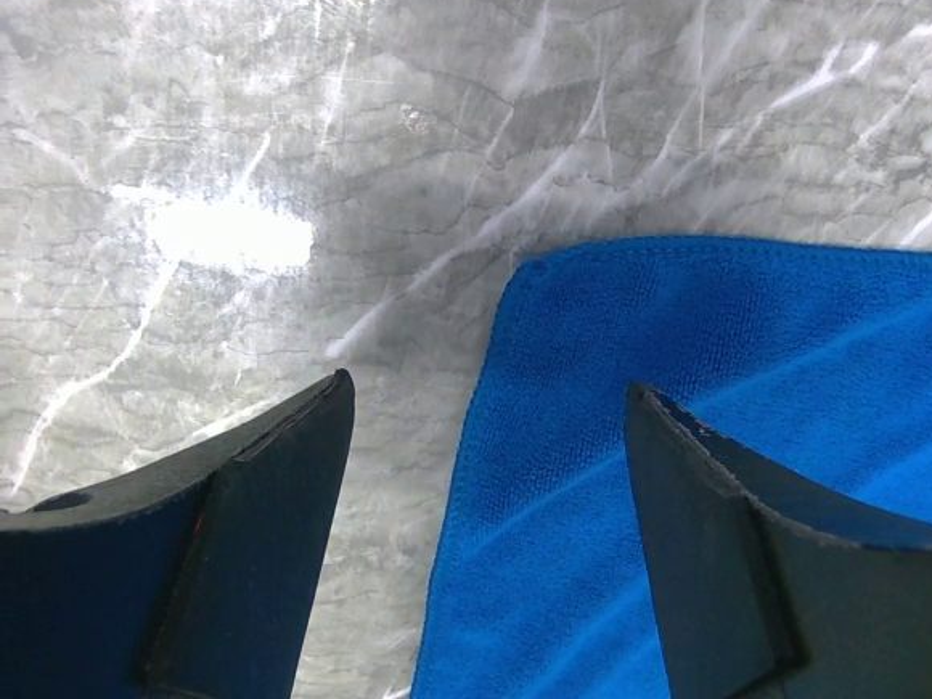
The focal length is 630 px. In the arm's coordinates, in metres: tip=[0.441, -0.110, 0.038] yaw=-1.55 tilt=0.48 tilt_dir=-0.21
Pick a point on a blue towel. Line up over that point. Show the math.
Blue towel: at (870, 368)
Going straight down, the gripper lands at: (480, 347)
Gap right in the image ~ 0.115 m
Gap up in the image ~ -0.011 m
Image right, in the arm's axes = (cos(yaw), sin(yaw)) = (cos(-1.55), sin(-1.55)) = (0.021, -1.000)
Image up, in the arm's axes = (-sin(yaw), cos(yaw)) = (1.000, 0.021)
Move = gap right * image right + gap up * image up = 0.115 * (0.021, -1.000) + (-0.011) * (1.000, 0.021) = (-0.009, -0.115) m
Target = tip + move = (0.441, -0.110) + (-0.009, -0.115) = (0.432, -0.225) m
Distance to move = sqrt((-0.009)**2 + (-0.115)**2) = 0.115 m
Lined up to begin with (within 0.02 m)? 0.115 >= 0.02, so no
